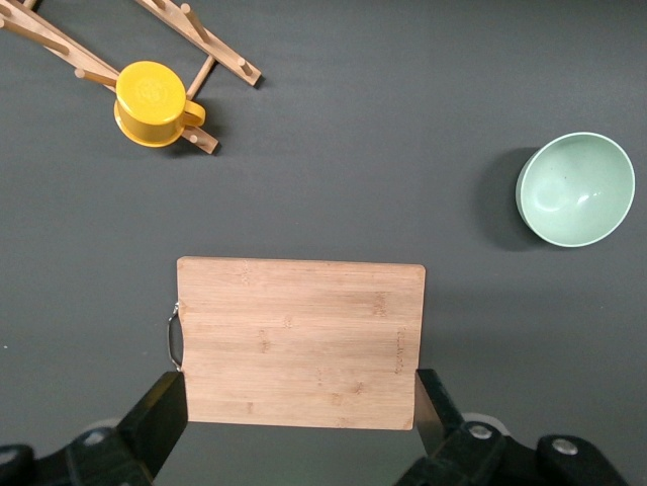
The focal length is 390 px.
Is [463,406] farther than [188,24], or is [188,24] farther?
[463,406]

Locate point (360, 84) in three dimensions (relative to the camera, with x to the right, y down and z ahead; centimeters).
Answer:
(4.3, -20.5, 49.3)

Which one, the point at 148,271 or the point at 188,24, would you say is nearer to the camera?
the point at 188,24

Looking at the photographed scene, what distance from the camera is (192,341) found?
540 mm

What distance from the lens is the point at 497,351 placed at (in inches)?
21.46

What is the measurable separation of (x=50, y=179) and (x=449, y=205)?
53.0cm

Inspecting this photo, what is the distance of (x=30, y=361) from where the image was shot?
0.557 m

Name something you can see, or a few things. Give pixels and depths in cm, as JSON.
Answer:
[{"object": "wooden cutting board", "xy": [298, 339], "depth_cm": 53.6}, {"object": "yellow cup", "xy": [153, 101], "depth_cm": 39.8}, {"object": "pale green bowl", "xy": [576, 188], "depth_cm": 50.2}]

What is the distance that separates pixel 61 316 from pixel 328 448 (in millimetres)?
424

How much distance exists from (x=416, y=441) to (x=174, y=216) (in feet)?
1.535

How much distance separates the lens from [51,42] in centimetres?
40.8

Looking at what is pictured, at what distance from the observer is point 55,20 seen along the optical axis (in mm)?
486

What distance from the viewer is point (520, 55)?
0.484 metres

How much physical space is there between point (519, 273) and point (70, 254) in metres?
0.612

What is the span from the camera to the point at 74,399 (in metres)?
0.565

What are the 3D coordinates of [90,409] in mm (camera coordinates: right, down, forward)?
(-345, 237, 567)

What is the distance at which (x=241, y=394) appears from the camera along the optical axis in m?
0.551

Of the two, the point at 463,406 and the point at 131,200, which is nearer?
the point at 131,200
